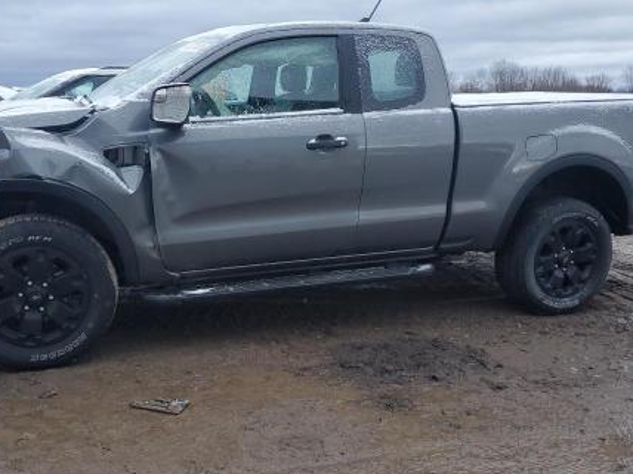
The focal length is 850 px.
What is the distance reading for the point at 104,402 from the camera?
4.30 metres

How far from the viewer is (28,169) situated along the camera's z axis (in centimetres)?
451

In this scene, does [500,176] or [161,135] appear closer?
[161,135]

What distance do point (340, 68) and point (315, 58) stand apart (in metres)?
0.17

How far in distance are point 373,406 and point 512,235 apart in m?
2.17

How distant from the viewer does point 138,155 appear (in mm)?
4801

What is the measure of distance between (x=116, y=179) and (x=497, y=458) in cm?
250

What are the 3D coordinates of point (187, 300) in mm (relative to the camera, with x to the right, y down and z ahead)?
(-754, 370, 4949)

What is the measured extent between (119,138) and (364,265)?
5.88 feet

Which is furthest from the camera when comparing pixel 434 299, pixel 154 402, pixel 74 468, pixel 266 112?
pixel 434 299

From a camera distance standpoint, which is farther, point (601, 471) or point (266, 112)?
point (266, 112)

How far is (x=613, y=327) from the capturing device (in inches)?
230

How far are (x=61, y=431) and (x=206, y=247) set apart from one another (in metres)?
1.46

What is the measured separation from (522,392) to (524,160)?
181cm

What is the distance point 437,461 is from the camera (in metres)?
3.71

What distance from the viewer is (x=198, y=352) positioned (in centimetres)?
512

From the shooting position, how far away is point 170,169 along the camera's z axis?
4.83 meters

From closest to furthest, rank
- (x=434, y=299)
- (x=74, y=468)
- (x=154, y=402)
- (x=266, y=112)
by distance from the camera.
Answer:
(x=74, y=468), (x=154, y=402), (x=266, y=112), (x=434, y=299)

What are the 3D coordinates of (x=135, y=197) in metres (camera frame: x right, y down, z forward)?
(-1.02, -0.23, 4.79)

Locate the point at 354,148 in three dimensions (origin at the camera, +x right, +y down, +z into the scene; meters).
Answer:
(0.23, -0.54, 5.22)

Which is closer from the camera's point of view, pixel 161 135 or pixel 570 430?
pixel 570 430

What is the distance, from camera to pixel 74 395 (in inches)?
173

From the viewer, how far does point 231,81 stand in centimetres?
507
